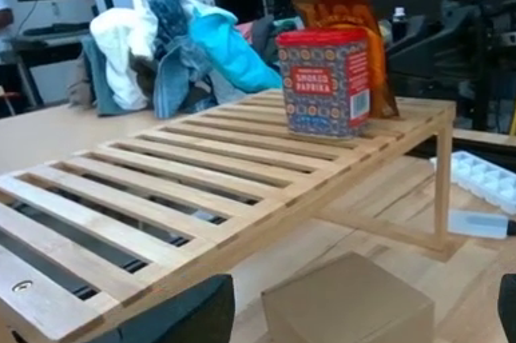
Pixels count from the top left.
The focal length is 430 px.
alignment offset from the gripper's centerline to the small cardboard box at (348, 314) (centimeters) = right 1.2, down 13.6
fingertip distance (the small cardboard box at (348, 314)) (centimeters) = 25.4
